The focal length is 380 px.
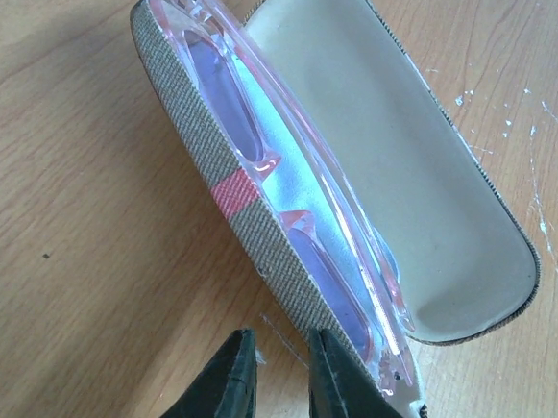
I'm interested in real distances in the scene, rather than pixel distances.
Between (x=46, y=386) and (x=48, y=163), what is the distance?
7.1cm

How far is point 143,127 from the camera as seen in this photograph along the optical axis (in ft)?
0.477

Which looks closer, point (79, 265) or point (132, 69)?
point (79, 265)

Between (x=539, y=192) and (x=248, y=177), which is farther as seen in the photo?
(x=539, y=192)

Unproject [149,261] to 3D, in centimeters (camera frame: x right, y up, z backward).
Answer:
(-4.5, -1.8, -13.0)

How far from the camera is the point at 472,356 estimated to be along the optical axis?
174mm

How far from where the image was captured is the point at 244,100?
0.117 metres

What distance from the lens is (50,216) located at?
12.2 centimetres

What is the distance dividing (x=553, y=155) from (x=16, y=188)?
31.0 cm

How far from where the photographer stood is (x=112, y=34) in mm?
153

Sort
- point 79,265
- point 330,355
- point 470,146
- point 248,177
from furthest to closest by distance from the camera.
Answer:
point 470,146
point 79,265
point 248,177
point 330,355

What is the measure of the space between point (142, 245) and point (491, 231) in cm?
12.4

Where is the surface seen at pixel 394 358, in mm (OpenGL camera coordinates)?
(34, -45, -111)

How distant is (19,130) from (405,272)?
14.9 cm

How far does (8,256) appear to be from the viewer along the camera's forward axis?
0.374 ft

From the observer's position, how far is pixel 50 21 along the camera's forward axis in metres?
0.144

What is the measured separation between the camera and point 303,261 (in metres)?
0.103

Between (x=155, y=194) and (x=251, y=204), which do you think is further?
(x=155, y=194)

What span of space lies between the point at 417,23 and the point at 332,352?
0.237m

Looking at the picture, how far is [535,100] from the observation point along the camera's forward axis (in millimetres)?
273

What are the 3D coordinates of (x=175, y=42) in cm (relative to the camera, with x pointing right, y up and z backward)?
(-2.9, 4.6, -10.5)

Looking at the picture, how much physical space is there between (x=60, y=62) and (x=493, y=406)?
23.4 centimetres

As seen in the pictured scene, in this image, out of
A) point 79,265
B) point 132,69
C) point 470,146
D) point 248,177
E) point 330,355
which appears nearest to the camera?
point 330,355
